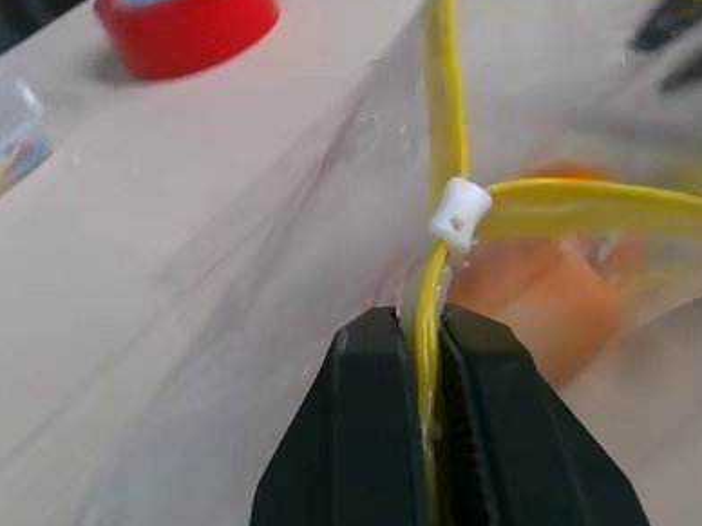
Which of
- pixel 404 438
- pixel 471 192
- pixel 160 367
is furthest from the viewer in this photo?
pixel 160 367

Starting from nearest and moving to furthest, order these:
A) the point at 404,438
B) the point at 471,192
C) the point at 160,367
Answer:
the point at 404,438, the point at 471,192, the point at 160,367

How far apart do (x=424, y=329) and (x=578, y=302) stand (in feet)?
0.31

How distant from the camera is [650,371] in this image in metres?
0.18

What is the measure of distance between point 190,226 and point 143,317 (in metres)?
0.05

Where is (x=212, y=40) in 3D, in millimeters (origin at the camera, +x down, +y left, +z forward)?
(-130, 80, 419)

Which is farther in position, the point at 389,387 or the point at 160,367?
the point at 160,367

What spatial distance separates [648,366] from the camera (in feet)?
0.60

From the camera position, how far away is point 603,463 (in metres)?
0.07

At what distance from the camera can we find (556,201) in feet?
0.34

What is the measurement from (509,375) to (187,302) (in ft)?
0.67

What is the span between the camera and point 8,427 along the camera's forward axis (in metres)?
0.24

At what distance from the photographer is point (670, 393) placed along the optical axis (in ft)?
0.57

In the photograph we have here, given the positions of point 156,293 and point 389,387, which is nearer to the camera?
point 389,387

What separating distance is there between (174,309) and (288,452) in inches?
7.89

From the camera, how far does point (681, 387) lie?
0.575ft

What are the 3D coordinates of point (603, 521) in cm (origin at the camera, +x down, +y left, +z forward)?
(2.3, -2.2, 6.2)

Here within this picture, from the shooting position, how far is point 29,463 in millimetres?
225

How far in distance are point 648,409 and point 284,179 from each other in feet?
0.59

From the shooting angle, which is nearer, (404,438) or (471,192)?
(404,438)

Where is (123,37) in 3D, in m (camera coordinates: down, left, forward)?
(-0.135, 0.135, 0.426)

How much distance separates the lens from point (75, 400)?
0.24 m

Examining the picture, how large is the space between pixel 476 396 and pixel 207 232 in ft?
0.77
